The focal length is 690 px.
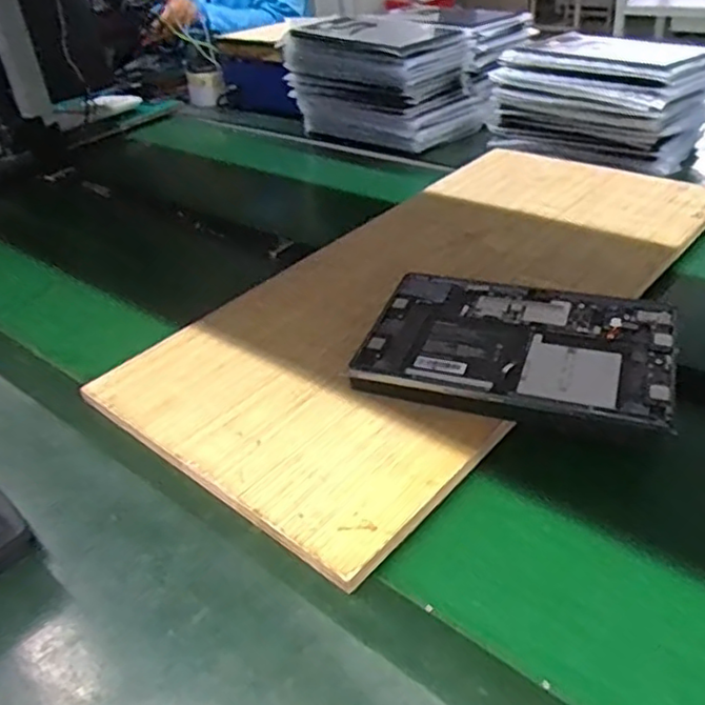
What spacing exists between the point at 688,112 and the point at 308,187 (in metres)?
0.642

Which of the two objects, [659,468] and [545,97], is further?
[545,97]

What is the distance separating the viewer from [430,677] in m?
0.411

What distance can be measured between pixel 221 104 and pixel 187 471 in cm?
113.0

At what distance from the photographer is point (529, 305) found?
641mm

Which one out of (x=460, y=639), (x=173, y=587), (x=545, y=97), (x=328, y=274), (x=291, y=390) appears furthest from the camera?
(x=545, y=97)

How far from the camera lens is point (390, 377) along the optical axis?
57.2 centimetres

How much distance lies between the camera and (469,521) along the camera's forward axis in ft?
1.655

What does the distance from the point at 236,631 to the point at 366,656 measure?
0.290 feet

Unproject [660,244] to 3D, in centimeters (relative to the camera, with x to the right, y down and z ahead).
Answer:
(34.0, -11.9, 75.9)

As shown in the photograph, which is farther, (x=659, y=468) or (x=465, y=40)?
(x=465, y=40)

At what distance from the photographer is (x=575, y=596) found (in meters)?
0.450

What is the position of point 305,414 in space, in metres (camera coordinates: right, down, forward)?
(-0.040, 0.053, 0.588)

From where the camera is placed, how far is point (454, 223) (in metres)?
0.843

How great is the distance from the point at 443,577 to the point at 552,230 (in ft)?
1.600

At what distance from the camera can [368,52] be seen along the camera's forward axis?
1.057 metres

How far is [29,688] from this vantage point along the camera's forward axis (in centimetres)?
44.5

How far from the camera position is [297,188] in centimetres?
128.8

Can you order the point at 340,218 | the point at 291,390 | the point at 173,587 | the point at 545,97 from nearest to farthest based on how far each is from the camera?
the point at 173,587 < the point at 291,390 < the point at 545,97 < the point at 340,218

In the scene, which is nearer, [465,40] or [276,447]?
[276,447]

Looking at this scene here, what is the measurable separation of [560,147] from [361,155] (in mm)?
341

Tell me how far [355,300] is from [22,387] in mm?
360

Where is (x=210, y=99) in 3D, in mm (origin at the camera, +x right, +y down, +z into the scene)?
(-308, -551, 1486)
